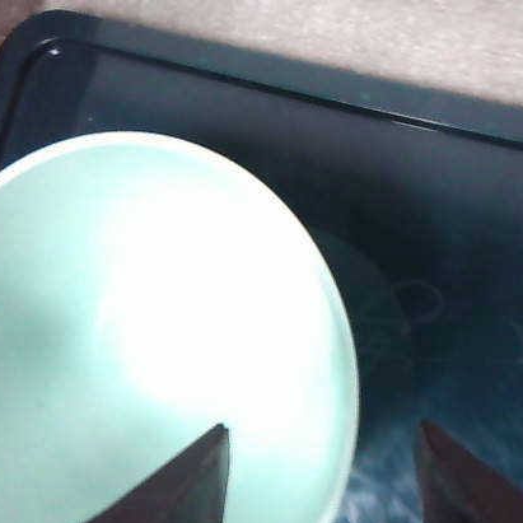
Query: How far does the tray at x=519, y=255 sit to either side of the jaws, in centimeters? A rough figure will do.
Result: 6 centimeters right.
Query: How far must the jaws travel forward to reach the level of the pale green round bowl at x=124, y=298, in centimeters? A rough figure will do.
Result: Approx. 7 centimeters.
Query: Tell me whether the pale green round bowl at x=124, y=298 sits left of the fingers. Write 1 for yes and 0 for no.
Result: 1
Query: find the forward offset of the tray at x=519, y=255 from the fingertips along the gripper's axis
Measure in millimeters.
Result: Approx. 56 millimeters.
